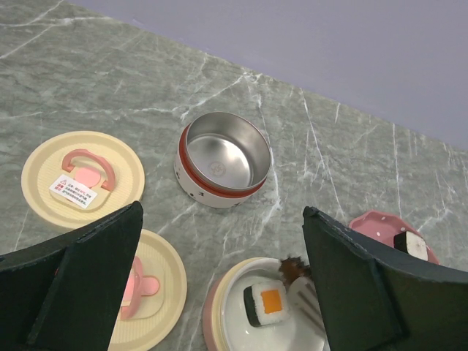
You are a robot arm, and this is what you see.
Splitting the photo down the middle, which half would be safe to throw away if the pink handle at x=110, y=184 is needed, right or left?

Right.

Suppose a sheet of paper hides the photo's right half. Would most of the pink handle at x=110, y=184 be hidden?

No.

